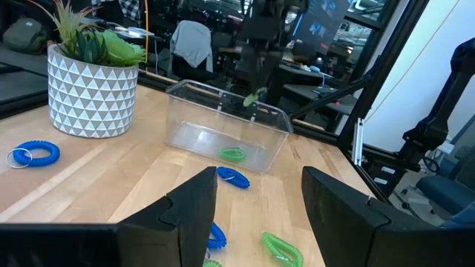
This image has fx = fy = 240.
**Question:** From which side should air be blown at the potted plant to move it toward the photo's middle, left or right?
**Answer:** Left

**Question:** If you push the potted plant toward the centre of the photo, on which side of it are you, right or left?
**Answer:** Left

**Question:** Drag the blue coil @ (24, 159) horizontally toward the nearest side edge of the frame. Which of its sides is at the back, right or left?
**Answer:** Right

